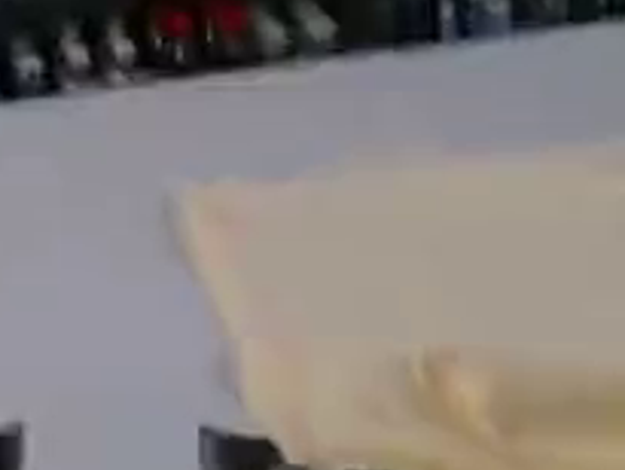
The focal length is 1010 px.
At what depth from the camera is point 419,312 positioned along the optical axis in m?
0.449

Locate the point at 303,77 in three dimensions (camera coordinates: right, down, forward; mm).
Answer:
(-9, -107, 705)

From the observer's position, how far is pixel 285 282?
47.1 centimetres

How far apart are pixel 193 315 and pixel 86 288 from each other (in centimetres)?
5.7

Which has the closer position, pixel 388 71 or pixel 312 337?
pixel 312 337

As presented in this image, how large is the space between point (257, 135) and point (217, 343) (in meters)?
0.219

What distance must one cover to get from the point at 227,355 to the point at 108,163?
207 mm

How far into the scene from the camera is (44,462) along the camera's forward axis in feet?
1.168

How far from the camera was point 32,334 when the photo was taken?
16.88 inches

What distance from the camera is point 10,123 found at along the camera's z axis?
647 millimetres

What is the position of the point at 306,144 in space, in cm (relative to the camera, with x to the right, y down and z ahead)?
(-0.6, -5.3, 60.8)

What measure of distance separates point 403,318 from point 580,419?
86mm

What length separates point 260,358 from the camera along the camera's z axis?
413 millimetres

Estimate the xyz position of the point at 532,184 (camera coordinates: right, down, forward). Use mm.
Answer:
(107, -26, 557)

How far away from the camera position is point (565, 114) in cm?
64.2

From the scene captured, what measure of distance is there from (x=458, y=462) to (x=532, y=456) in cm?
2.6

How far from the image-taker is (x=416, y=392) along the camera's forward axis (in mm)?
392

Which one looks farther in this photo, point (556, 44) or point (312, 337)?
point (556, 44)

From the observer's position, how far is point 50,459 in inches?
14.08

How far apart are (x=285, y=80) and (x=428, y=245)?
238 millimetres
